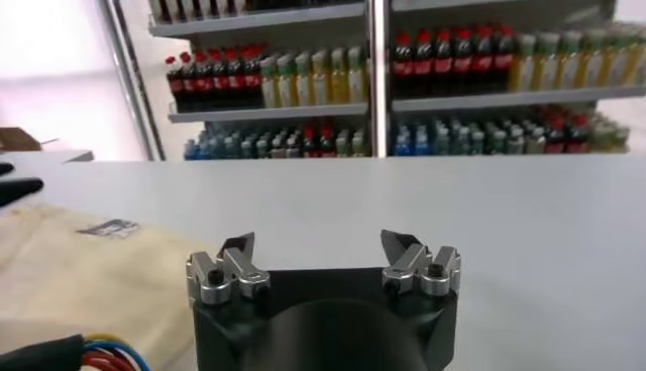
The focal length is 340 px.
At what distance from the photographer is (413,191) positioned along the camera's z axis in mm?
457

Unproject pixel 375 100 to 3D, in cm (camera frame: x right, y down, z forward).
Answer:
(18.0, -32.7, 122.7)

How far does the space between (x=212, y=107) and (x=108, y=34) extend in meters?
1.166

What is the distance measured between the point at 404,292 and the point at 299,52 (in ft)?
4.662

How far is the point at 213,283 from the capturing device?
0.169 m

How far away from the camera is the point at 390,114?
127.9 centimetres

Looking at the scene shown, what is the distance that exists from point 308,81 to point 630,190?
1.140m

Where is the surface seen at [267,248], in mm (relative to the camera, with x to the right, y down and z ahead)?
(-65, 65, 367)

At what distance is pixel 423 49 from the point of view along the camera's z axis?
1.257 meters

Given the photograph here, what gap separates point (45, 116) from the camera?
2.317 metres

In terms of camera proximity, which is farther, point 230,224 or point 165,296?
point 230,224

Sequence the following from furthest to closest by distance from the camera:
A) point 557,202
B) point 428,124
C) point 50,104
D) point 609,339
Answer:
point 50,104 → point 428,124 → point 557,202 → point 609,339

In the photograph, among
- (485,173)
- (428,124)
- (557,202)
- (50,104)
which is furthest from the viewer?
(50,104)

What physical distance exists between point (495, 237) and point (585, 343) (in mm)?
129

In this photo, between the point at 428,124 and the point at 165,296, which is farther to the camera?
the point at 428,124

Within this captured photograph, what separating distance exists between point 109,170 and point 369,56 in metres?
0.912

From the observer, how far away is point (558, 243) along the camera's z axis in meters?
0.332

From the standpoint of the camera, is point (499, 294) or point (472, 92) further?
point (472, 92)

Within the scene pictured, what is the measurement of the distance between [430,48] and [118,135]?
7.003 feet

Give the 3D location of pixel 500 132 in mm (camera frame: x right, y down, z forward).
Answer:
(686, -226, 1319)

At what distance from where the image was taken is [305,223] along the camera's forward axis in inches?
16.07

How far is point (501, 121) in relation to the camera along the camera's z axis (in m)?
1.436

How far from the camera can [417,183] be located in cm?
47.5
